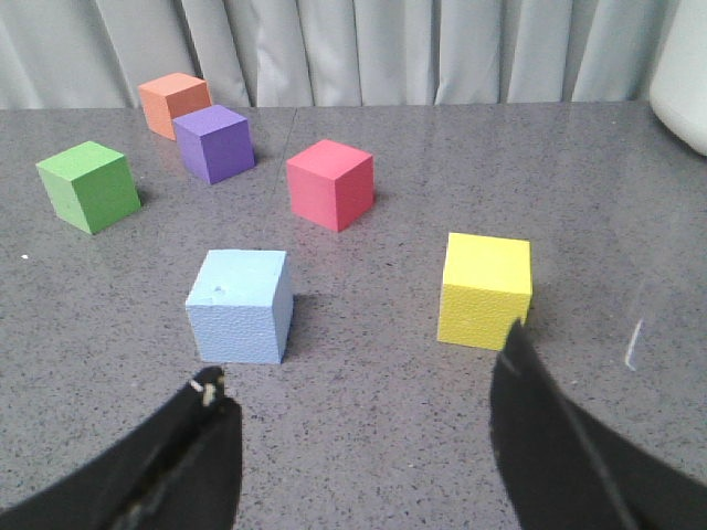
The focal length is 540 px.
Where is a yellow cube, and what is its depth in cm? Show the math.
Pixel: (487, 278)
Opposite edges: (480, 347), (492, 238)
Apparent span = √((492 − 480)² + (347 − 238)²) = 110 px
Physical span ≈ 8.3 cm
Depth = focal length × physical span / apparent span = 540 × 8.3 / 110 = 40.7 cm
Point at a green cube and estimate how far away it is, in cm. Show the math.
Pixel: (86, 179)
Opposite edges: (73, 146), (108, 225)
Apparent span = √((108 − 73)² + (225 − 146)²) = 86 px
Physical span ≈ 8.6 cm
Depth = focal length × physical span / apparent span = 540 × 8.6 / 86 = 54.0 cm
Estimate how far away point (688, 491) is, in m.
0.067
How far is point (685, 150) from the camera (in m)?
0.637
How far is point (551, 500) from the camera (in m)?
0.084
